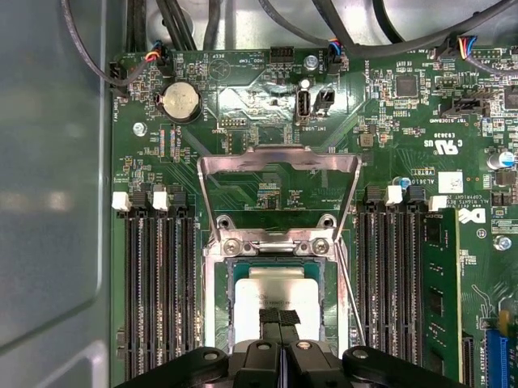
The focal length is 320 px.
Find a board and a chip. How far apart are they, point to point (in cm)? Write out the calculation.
Board: at (385, 117), depth: about 17.3 cm
Chip: at (405, 82), depth: about 17.3 cm
Gap in the image plane: about 2.2 cm
Depth gap = 17.3 - 17.3 = 0.0 cm
Straight-line distance = sqrt(gap in the image plane^2 + depth gap^2) = sqrt(2.2^2 + 0.0^2) = 2.2 cm
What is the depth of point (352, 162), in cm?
11.9
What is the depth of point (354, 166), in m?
0.119
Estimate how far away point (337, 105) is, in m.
0.174
